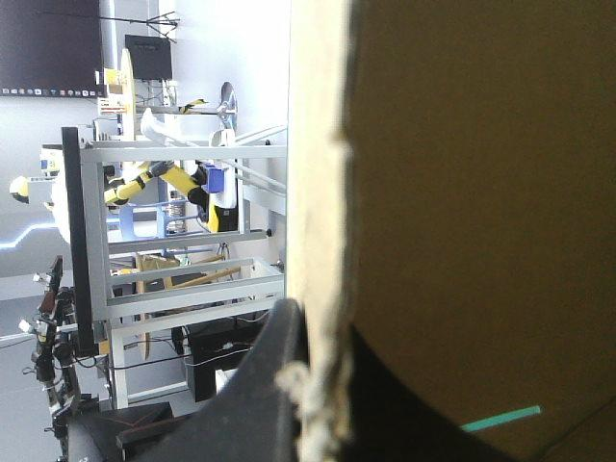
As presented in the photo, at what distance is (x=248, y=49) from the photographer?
129.39 inches

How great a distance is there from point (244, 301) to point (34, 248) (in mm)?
3330

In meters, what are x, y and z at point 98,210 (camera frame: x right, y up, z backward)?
(-0.723, -0.011, -1.684)

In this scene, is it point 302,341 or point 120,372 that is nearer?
point 302,341

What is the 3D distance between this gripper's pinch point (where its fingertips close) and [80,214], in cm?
168.3

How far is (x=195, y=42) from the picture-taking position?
435.9 centimetres

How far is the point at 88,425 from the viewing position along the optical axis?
1.765 metres

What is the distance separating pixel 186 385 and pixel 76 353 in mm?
793

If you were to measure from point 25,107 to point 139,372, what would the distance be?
3.336 meters

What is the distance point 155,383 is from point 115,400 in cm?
38.8

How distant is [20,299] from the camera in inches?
167.95

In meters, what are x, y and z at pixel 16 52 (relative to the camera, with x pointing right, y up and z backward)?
(-2.699, 1.455, -4.518)

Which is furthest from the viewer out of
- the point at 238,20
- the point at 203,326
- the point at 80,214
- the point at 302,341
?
the point at 238,20

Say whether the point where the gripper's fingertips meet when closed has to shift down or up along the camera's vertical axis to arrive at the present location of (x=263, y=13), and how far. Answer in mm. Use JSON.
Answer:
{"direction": "up", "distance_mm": 1265}

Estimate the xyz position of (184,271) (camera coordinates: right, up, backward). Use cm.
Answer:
(-73.2, -39.6, -290.9)

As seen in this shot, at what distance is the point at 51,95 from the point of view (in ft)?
15.175

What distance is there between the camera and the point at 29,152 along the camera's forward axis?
14.969 ft

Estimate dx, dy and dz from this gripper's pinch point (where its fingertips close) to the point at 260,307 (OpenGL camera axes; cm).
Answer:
(-20.6, -43.7, -209.5)

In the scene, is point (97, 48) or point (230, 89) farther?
point (97, 48)

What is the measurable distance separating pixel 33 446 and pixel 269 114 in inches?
94.69

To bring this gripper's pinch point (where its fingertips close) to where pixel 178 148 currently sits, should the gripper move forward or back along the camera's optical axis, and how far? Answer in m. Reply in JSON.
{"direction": "forward", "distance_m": 1.678}

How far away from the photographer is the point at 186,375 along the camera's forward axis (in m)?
2.380

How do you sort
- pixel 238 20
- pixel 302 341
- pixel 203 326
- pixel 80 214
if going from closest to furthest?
pixel 302 341, pixel 80 214, pixel 203 326, pixel 238 20

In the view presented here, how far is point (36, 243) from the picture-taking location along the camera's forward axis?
15.134ft

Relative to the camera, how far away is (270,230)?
10.565 ft

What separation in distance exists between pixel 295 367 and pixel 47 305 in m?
2.192
